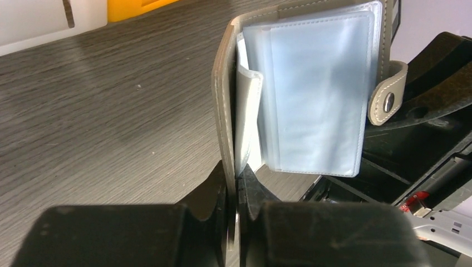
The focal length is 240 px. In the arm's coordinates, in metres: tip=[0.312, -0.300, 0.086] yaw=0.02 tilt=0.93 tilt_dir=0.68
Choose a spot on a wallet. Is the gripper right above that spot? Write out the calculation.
Wallet: at (279, 123)
Spot straight below the gripper: (168, 135)
Offset right in the image ≈ 0.024 m
Offset up in the image ≈ 0.024 m
Image right, in the arm's axes = (cos(yaw), sin(yaw)) = (cos(0.02), sin(0.02)) = (1.000, 0.020)
Image up, in the arm's axes = (-sin(yaw), cos(yaw)) = (-0.020, 1.000)
Move = offset right · image right + offset up · image up = 0.024 · (1.000, 0.020) + 0.024 · (-0.020, 1.000) = (0.024, 0.024) m
Target = tip + move = (0.312, -0.300) + (0.024, 0.024) = (0.336, -0.276) m
Length of the move = √(0.024² + 0.024²) = 0.034 m
Lined up (within 0.02 m)? 0.034 ≥ 0.02, so no
